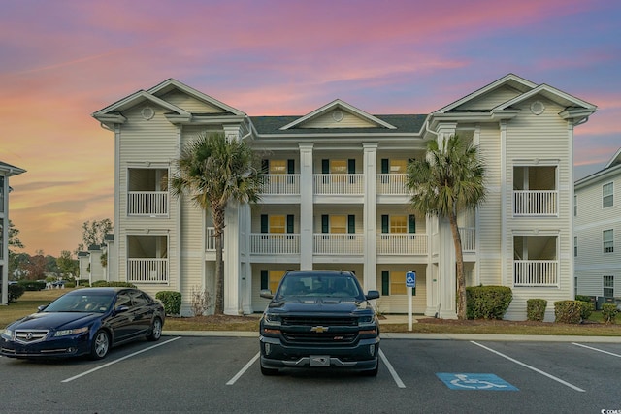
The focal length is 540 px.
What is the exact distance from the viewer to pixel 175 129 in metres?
23.6

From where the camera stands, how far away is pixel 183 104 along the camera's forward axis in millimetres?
24203

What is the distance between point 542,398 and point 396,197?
56.9 feet

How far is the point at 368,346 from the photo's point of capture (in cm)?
895

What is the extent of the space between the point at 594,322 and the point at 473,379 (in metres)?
15.1

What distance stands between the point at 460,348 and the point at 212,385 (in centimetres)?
739

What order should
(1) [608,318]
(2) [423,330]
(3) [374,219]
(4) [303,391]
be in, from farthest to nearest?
(3) [374,219]
(1) [608,318]
(2) [423,330]
(4) [303,391]

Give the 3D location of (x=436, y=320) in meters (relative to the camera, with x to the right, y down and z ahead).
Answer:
(4.98, 4.50, 21.36)

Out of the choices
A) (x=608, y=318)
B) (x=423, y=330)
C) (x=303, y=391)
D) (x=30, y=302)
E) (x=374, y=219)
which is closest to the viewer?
(x=303, y=391)

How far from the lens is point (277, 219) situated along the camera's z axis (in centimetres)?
2758

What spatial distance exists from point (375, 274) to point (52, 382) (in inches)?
713

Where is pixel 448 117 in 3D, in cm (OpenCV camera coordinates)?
(584, -377, 2280)

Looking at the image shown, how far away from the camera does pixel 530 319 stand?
21953 mm

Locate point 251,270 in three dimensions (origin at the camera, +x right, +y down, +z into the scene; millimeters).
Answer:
(-2935, 3202, 26969)

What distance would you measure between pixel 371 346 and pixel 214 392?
104 inches

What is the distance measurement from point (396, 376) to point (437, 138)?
1563 cm

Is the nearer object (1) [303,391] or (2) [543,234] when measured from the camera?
(1) [303,391]

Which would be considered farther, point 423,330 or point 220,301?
point 220,301

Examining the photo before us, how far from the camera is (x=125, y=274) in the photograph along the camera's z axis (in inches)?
920

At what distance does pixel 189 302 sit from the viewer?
23.3 meters

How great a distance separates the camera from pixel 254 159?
72.6ft

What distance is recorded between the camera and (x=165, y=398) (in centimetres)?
816
